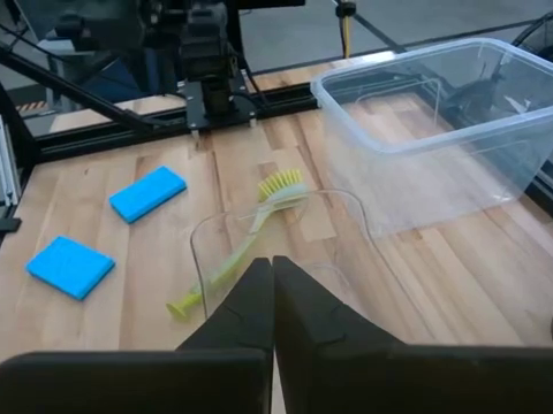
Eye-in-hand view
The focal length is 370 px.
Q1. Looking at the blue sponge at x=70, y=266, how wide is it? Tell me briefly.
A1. About 6.4 cm across.

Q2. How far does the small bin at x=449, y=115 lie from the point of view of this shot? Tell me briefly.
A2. Depth: 58.2 cm.

